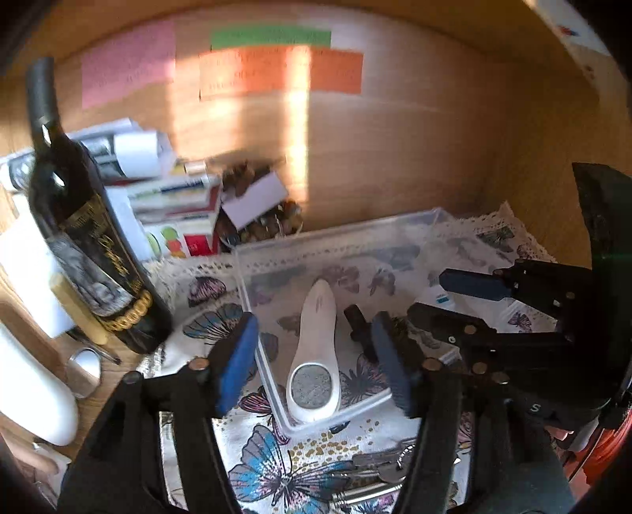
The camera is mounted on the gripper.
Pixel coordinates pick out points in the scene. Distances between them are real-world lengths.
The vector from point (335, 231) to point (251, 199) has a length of 100 mm.
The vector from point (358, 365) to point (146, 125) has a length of 366 mm.
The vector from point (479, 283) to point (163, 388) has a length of 191 mm.
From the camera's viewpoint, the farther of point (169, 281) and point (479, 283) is point (169, 281).
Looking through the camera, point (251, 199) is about 256 mm away.
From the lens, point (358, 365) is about 199 mm away.
